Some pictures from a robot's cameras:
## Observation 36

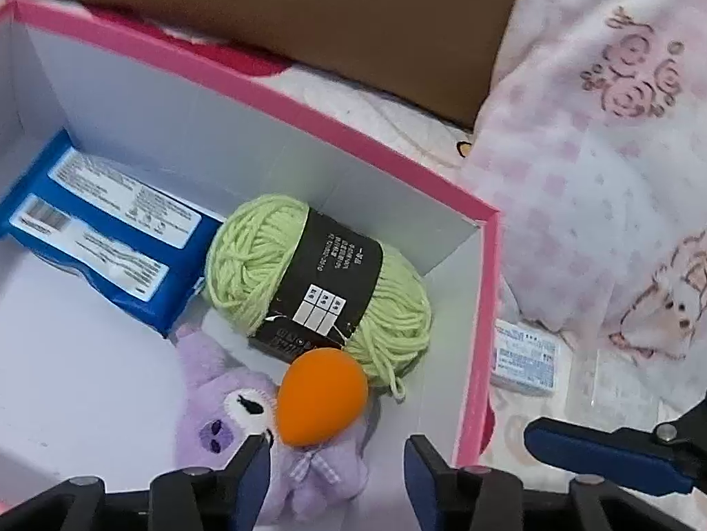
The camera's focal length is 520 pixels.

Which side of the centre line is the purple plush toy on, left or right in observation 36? Left.
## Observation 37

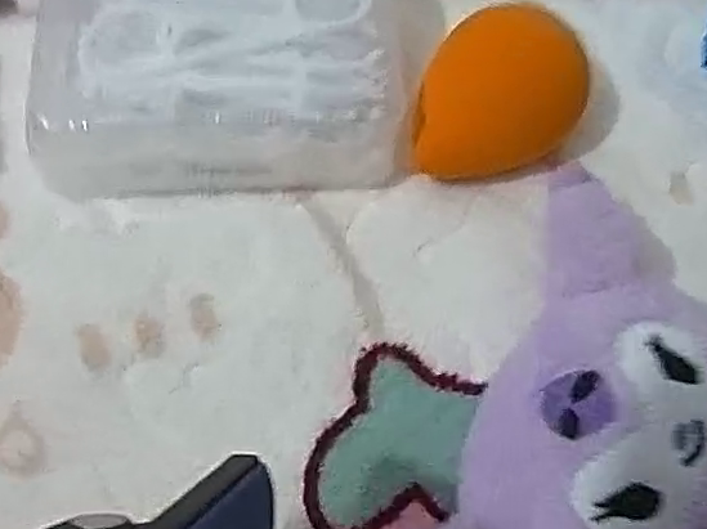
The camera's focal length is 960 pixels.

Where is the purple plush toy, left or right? Right.
